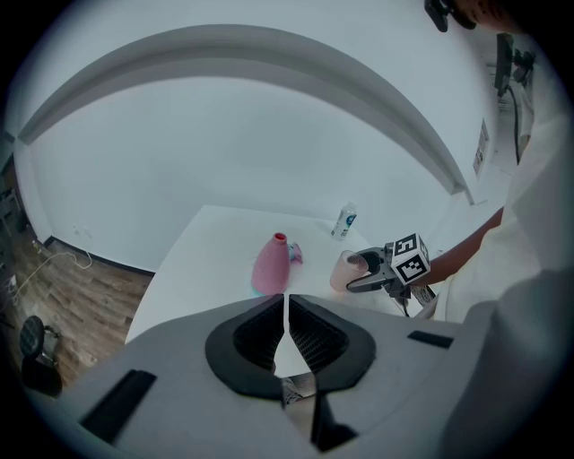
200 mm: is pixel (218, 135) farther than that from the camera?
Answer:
Yes.
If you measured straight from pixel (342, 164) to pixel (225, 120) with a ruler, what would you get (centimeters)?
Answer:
58.5 cm.
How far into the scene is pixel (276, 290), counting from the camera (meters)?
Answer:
0.276 m.
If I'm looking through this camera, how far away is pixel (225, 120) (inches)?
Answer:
17.6 in.
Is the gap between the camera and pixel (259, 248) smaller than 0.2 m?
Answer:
No.
